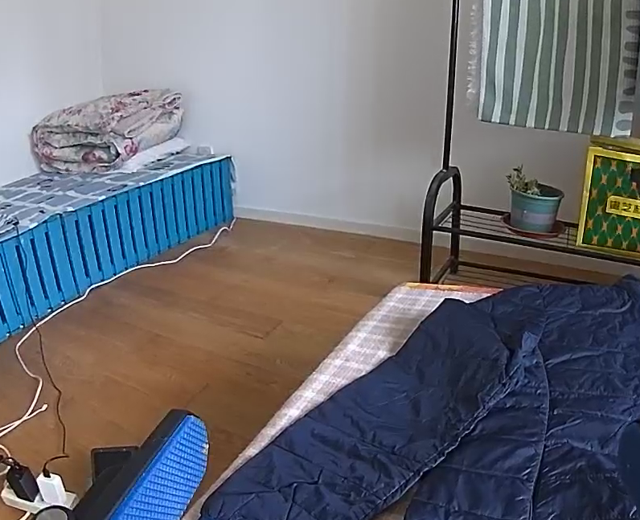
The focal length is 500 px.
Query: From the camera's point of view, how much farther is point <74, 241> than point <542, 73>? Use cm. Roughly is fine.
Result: 38
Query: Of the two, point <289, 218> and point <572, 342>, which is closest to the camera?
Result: point <572, 342>
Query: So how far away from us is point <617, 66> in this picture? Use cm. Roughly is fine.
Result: 100
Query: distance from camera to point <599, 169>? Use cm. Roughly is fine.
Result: 107
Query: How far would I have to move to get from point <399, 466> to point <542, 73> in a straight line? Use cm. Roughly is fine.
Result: 107
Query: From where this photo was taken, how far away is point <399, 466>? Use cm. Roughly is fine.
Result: 45
